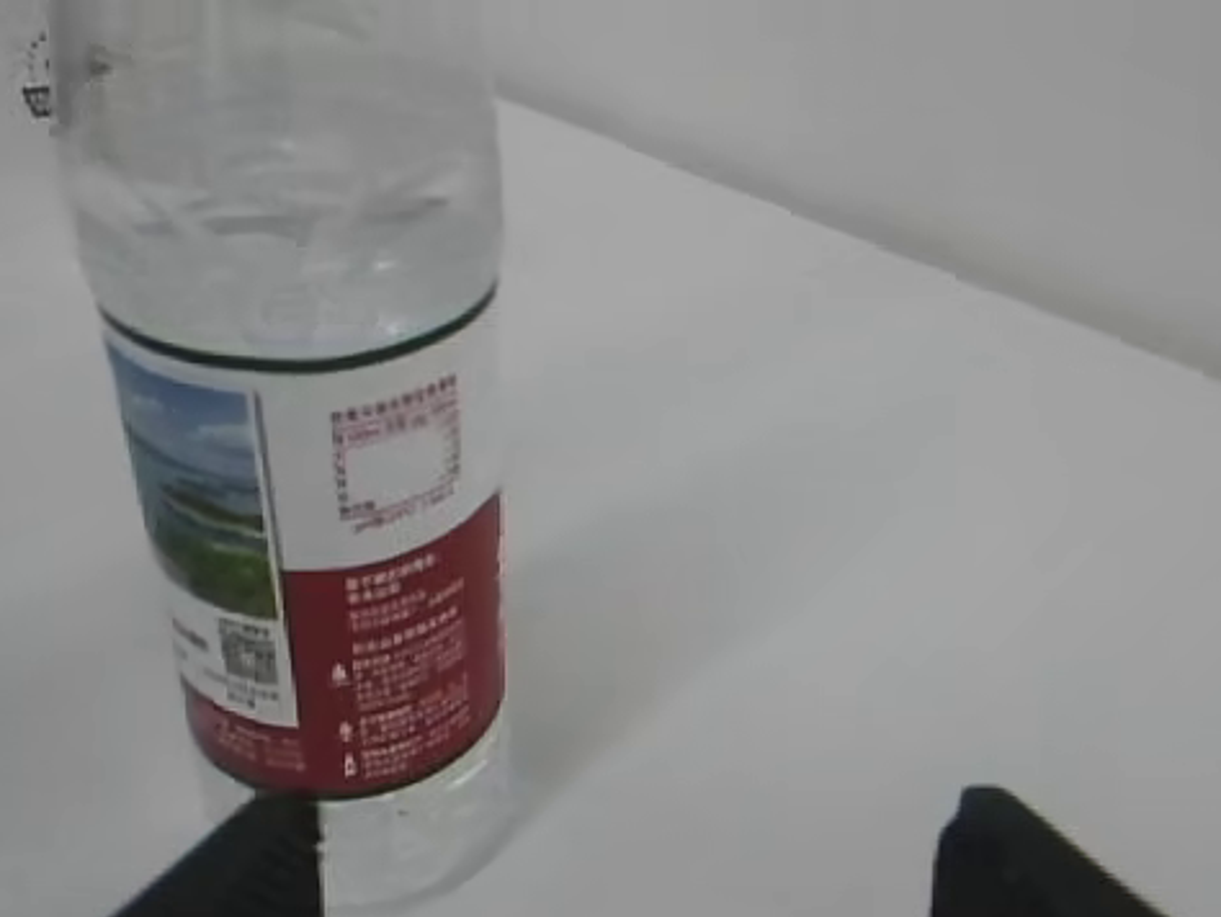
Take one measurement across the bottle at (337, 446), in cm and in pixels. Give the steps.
Actual size ~ 5.8 cm
Opposite edges: (133, 457), (501, 439)
Size in pixels = sqrt((501 - 133)**2 + (457 - 439)**2) = 368 px
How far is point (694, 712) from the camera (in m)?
0.304
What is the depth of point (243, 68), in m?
0.165
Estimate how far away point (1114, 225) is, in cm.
46.6
